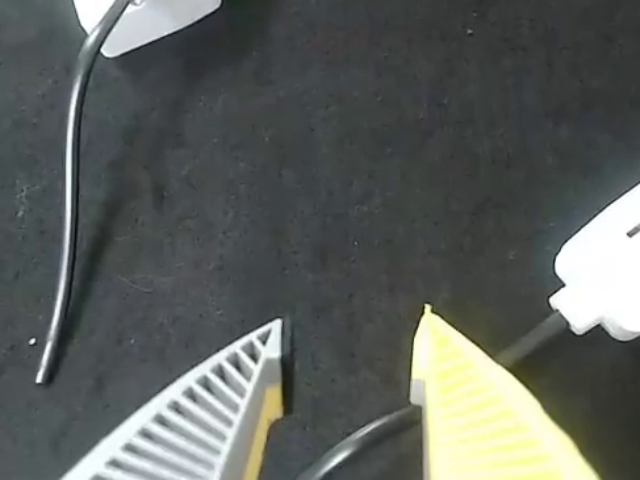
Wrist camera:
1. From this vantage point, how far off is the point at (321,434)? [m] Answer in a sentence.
The point at (321,434) has a depth from the camera of 0.147m.
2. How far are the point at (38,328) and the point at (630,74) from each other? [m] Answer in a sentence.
The point at (630,74) lies at a distance from the point at (38,328) of about 0.180m.
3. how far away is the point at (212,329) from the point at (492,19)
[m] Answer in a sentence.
The Euclidean distance from the point at (492,19) to the point at (212,329) measures 0.119m.
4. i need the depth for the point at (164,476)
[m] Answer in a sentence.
From the lens, the point at (164,476) is about 0.090m away.
